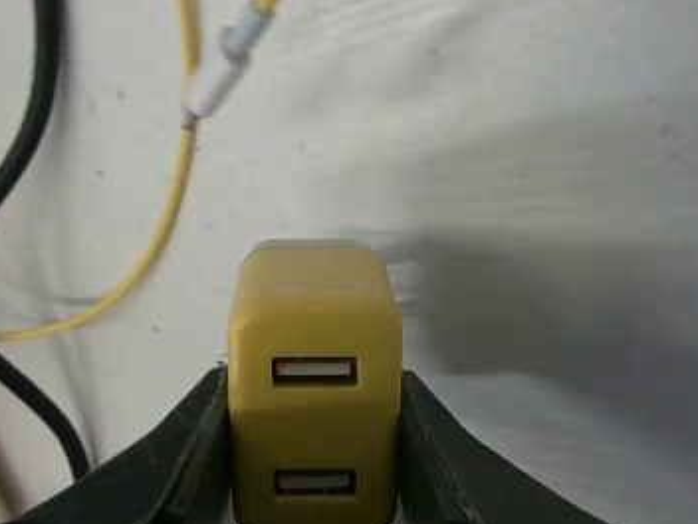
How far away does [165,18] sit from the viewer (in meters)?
0.191

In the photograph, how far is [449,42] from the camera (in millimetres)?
146

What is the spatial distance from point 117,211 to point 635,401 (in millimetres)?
151

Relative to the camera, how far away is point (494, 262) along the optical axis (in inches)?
6.04

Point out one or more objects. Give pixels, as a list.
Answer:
- black cable [12, 163]
- thin yellow cable [193, 104]

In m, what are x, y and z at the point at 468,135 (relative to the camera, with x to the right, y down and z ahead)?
(0.023, -0.024, 0.149)

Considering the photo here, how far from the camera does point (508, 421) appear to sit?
162 mm

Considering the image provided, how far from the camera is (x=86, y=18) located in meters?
0.210

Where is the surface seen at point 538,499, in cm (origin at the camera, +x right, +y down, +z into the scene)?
(2.1, 2.6, 8.4)

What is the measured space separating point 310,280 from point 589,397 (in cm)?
6.4

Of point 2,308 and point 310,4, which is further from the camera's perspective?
point 2,308

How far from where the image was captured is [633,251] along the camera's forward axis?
0.445 ft

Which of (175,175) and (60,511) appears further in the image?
(175,175)

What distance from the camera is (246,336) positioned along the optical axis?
113 mm

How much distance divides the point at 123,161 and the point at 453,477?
15.6 centimetres

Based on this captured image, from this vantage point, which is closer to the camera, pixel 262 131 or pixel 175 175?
pixel 262 131

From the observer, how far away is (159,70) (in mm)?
197

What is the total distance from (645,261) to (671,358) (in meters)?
0.018
